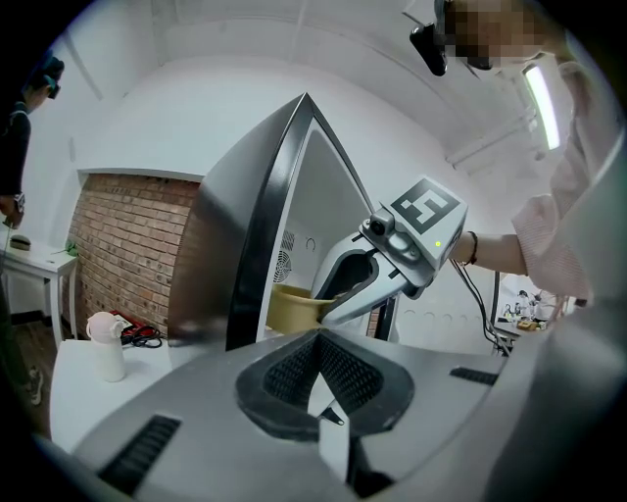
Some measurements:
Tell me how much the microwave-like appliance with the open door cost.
I can't tell its price from the photo.

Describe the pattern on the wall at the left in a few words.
Reddish-brown brickwork with pale mortar lines

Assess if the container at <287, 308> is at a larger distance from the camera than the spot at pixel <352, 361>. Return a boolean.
true

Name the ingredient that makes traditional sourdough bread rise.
A sourdough starter (wild yeast)

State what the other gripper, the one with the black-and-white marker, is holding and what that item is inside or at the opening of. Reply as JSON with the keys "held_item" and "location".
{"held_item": "yellowish bowl or pot", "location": "opening of the boxy appliance"}

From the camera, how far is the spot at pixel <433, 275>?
12.7 centimeters

